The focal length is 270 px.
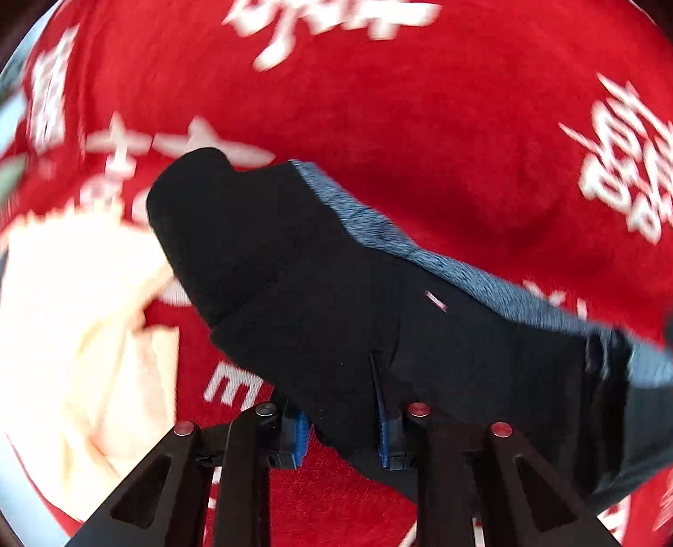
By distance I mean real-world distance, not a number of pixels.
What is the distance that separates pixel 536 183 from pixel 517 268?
0.345ft

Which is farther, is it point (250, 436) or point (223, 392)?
point (223, 392)

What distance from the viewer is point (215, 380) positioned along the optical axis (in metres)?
0.163

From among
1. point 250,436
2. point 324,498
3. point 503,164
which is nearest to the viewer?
point 250,436

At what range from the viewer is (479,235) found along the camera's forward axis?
0.236 metres

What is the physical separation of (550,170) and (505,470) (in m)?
0.226

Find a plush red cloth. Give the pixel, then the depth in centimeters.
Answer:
(428,119), 17.9 centimeters

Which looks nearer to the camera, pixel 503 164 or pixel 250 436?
pixel 250 436

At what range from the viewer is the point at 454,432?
0.202 ft

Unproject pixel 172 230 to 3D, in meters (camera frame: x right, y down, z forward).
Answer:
(-0.068, -0.019, 0.098)

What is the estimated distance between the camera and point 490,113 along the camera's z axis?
158 mm

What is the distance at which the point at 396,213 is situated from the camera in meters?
0.252

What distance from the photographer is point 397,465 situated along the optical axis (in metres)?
0.063

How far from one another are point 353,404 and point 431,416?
0.111 ft

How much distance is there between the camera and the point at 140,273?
0.193 meters

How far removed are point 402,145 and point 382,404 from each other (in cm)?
19.6

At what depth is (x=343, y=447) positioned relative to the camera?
8.8 centimetres

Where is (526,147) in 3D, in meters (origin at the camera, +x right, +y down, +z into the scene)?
(0.152, -0.104, 0.162)
